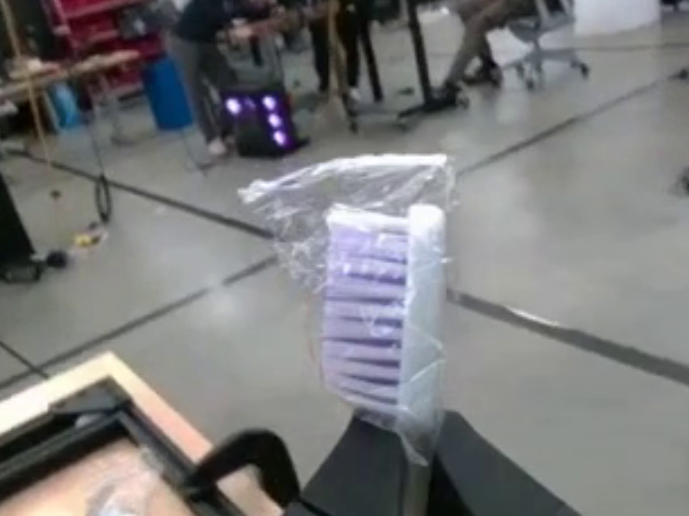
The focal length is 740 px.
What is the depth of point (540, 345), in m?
2.260
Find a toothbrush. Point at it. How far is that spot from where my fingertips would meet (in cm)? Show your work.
Where the fingertips would meet: pixel (409, 439), depth ≈ 10.9 cm
Toothbrush: pixel (386, 288), depth ≈ 9.4 cm
Ahead = object depth - fingertip depth = 9.4 - 10.9 = -1.5 cm
Right of the fingertips ≈ -0.4 cm
Down from the fingertips ≈ -2.2 cm
Total distance = √(ahead² + right² + down²) = √((-1.5)² + (-0.4)² + (-2.2)²) = 2.7 cm
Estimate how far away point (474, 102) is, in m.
5.037
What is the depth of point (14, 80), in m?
5.540
